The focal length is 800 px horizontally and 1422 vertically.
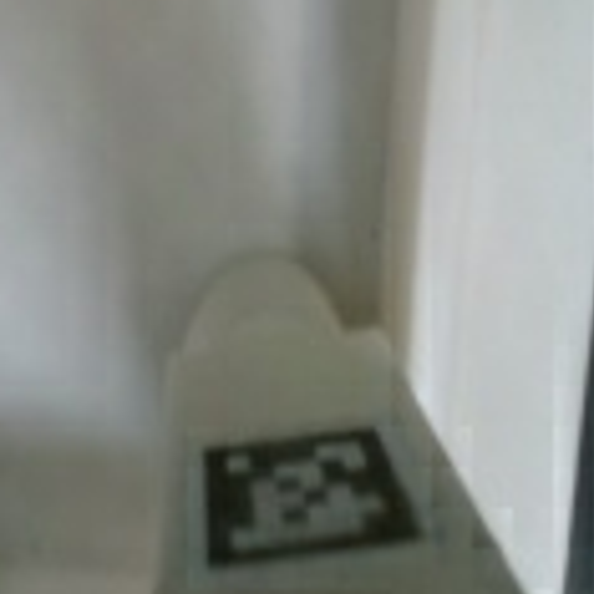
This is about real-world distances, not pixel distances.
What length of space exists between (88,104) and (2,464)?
0.131 feet

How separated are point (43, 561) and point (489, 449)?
0.267 ft

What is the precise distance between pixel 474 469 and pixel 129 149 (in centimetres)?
6.5

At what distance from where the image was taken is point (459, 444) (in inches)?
4.92

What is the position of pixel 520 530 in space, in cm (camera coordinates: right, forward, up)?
(3.5, 12.7, -2.1)

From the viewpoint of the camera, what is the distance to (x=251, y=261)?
0.143 metres

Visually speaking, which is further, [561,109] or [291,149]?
[291,149]

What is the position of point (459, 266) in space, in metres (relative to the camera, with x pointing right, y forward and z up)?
(0.024, 0.122, 0.003)

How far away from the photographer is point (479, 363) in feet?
0.406

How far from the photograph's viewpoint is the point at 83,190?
5.45 inches

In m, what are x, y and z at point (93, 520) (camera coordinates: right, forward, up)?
(-0.037, 0.146, -0.023)

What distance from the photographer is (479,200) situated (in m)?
0.121

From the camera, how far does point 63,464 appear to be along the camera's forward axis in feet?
0.470

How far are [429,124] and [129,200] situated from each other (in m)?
0.053

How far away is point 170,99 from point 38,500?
4.8cm

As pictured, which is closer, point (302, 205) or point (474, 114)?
point (474, 114)

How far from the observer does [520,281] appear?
0.122m

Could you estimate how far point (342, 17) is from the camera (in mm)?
140

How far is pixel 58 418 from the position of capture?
142 millimetres

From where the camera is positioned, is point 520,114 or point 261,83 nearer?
point 520,114

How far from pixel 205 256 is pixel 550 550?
6.4 centimetres
